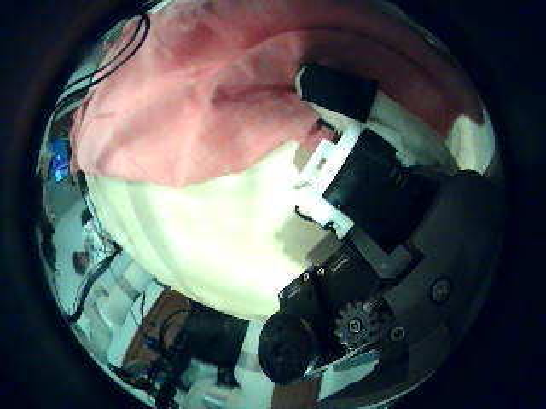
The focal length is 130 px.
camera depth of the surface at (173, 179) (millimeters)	82
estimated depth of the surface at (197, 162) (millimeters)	72
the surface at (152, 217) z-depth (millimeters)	111
